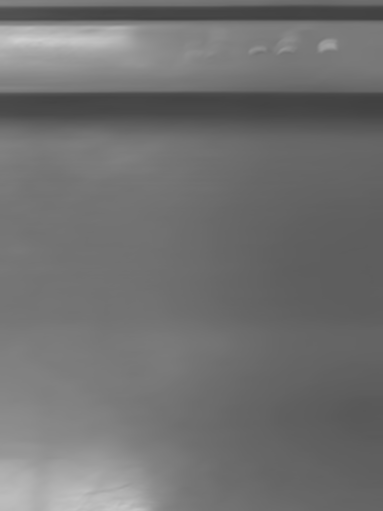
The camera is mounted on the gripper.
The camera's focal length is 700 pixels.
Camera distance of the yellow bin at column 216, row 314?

About 24.4 centimetres.

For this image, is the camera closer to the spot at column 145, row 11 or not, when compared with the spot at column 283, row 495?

yes

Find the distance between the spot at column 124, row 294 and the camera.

Approximately 24.1 centimetres.

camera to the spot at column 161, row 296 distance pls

Its depth is about 24.2 centimetres.

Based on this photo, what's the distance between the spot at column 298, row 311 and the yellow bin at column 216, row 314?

Estimated: 2.9 centimetres.

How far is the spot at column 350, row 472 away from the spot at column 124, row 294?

That's roughly 11.3 centimetres.

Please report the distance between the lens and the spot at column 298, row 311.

Looks like 24.4 centimetres.

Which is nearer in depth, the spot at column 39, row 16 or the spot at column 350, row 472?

The spot at column 39, row 16 is nearer.

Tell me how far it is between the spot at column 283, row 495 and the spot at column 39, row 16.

Straight line: 19.6 centimetres.

